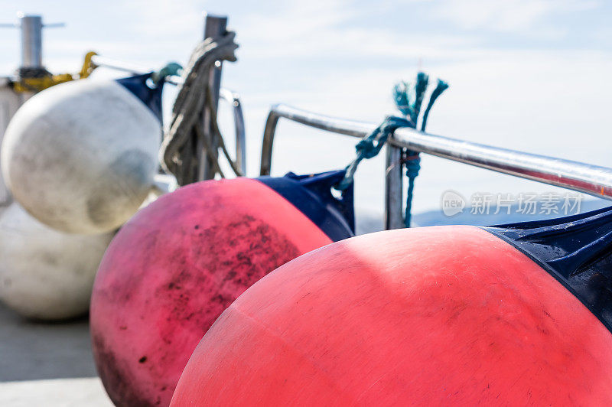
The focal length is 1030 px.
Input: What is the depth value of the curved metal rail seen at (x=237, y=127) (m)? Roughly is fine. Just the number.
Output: 2.7
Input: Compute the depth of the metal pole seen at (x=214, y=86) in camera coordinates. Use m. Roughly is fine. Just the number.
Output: 2.4
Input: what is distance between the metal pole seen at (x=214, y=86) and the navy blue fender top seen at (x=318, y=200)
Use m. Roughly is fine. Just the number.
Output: 0.8
